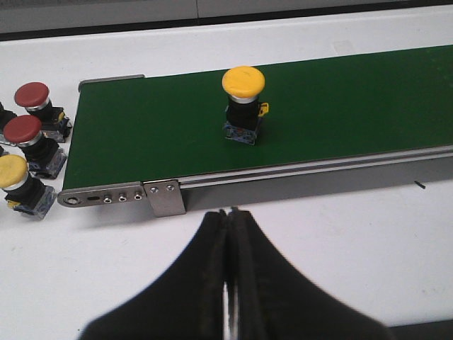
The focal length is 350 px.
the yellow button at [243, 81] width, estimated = 0.037 metres
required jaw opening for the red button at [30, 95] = 0.037 metres
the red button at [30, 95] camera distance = 0.402 metres
